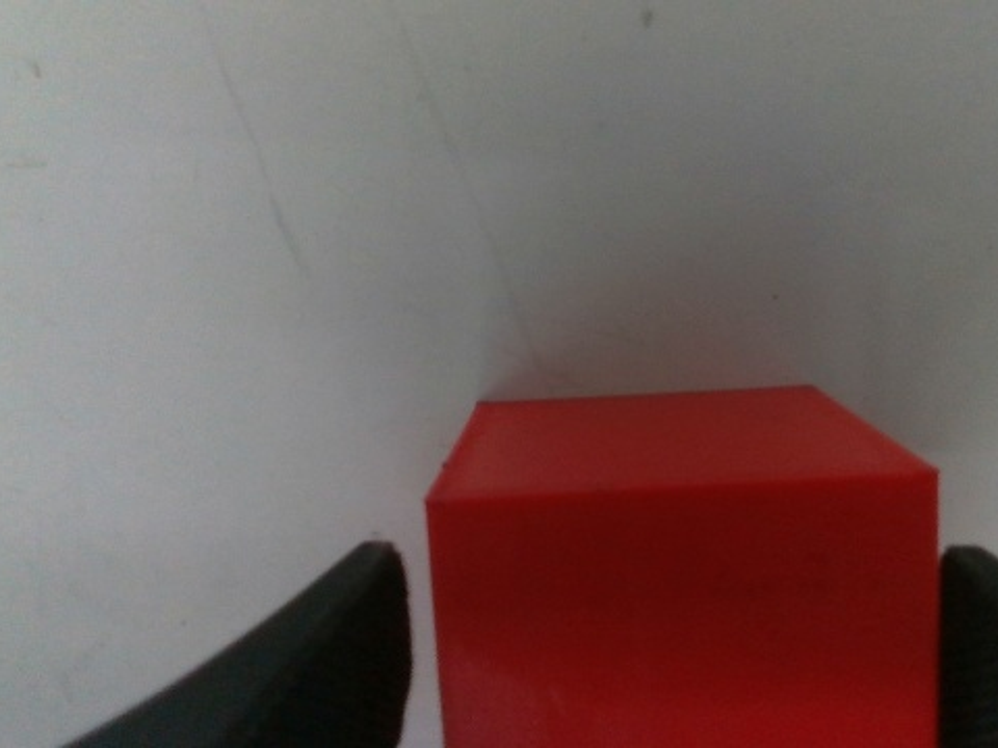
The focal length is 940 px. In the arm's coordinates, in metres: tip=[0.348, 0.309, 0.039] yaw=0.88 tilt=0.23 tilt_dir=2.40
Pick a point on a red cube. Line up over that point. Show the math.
Red cube: at (685, 537)
Spot straight below the gripper: (666, 622)
Error right in the picture ≈ 0.001 m
Error up in the picture ≈ 0.018 m
Picture right, in the arm's axes = (cos(yaw), sin(yaw)) = (cos(0.88), sin(0.88)) = (0.637, 0.771)
Picture up, in the arm's axes = (-sin(yaw), cos(yaw)) = (-0.771, 0.637)
Move = error right × picture right + error up × picture up = 0.001 × (0.637, 0.771) + 0.018 × (-0.771, 0.637) = (-0.013, 0.012) m
Goal = tip + move = (0.348, 0.309) + (-0.013, 0.012) = (0.335, 0.321) m
Length of the move = √((-0.013)² + 0.012²) = 0.018 m
Lined up to begin with (within 0.02 m)? 0.018 < 0.02, so yes
